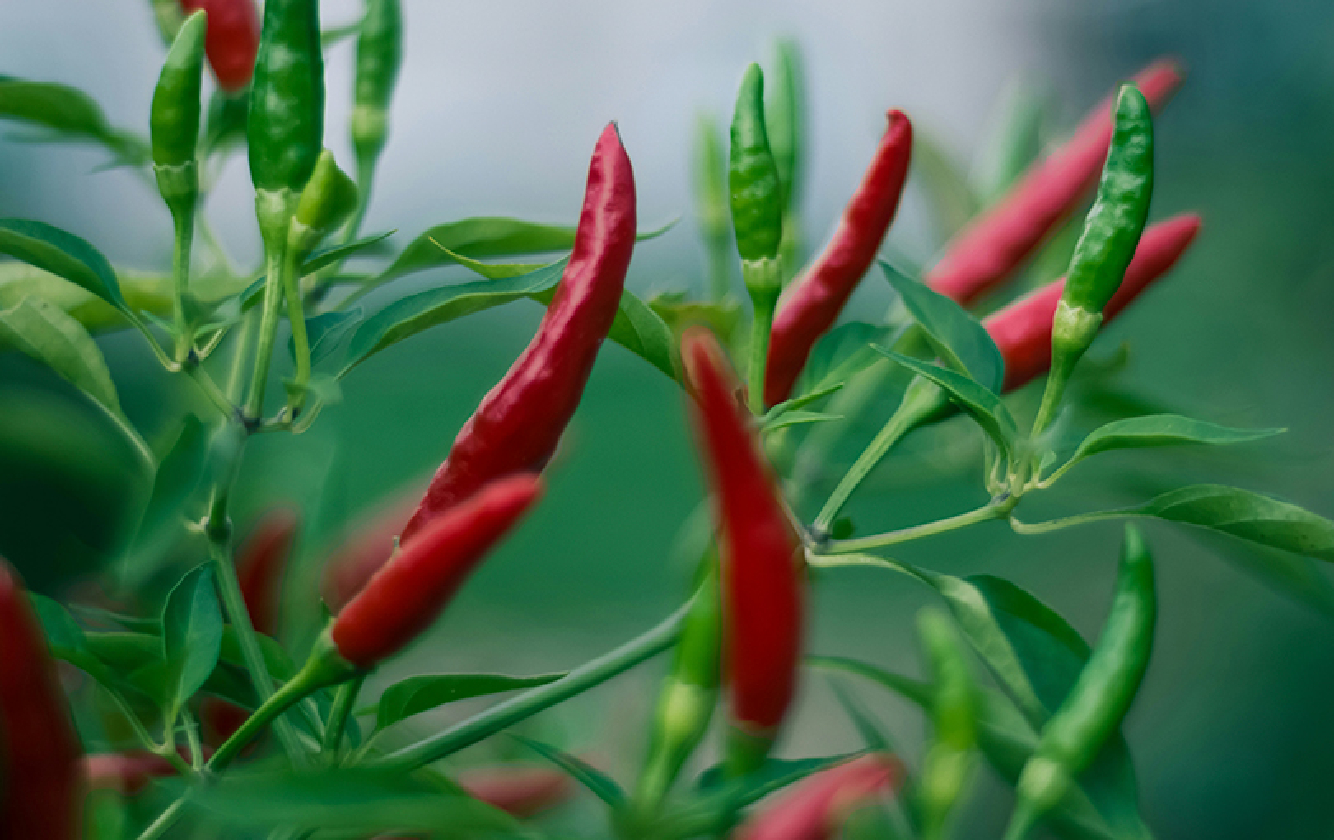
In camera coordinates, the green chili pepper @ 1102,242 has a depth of 19.1 centimetres.
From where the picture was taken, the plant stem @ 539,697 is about 19.7 centimetres away.
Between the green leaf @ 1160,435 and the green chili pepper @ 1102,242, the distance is 2.7 centimetres.
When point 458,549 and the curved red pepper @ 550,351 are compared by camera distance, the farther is the curved red pepper @ 550,351.
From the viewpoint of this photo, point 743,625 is 16.3 centimetres away.
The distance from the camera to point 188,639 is 18.8 centimetres.
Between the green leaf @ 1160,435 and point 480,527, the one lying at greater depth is the green leaf @ 1160,435.
